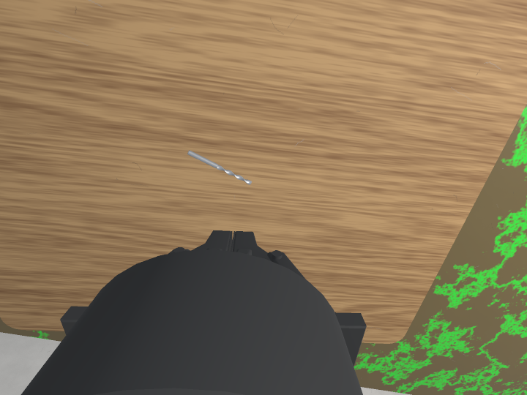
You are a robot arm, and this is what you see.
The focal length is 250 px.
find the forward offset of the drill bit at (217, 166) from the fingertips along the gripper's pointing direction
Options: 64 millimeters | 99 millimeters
99 millimeters
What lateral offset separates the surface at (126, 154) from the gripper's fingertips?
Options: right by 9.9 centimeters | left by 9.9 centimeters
left by 9.9 centimeters
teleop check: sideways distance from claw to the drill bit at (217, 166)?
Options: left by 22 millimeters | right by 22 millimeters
left by 22 millimeters
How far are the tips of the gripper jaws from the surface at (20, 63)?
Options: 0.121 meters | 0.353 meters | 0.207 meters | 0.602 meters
0.207 meters
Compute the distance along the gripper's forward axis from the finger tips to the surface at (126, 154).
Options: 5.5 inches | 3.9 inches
3.9 inches
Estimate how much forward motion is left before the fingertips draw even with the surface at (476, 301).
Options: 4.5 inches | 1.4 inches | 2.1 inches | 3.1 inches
4.5 inches
